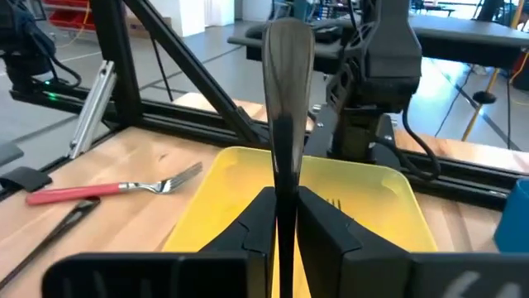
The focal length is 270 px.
Measured against the claw, the yellow tray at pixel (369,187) lies right.
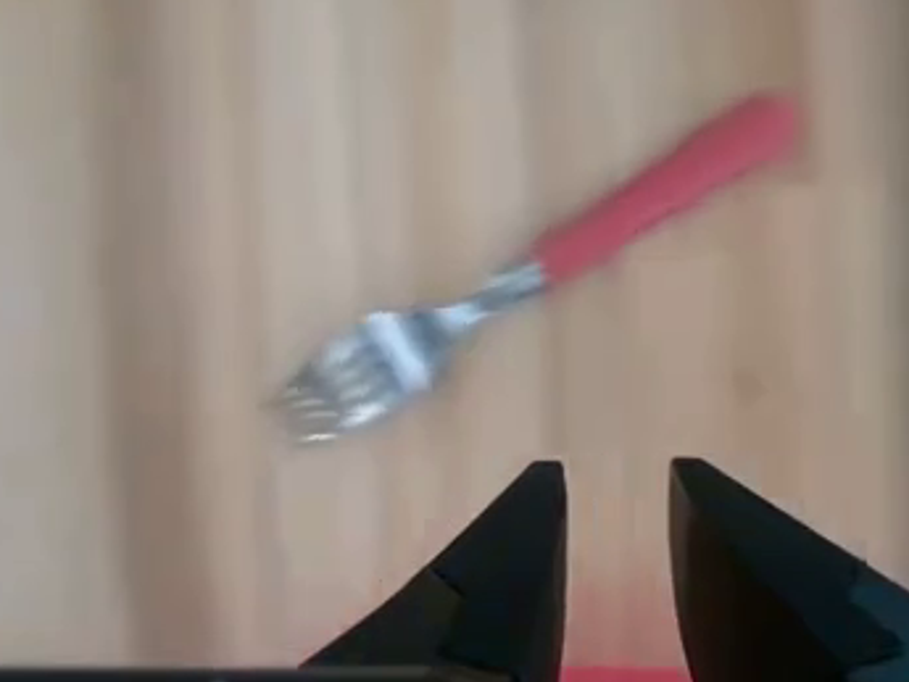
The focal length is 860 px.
Measured against the claw, the red-handled fork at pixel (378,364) lies left.
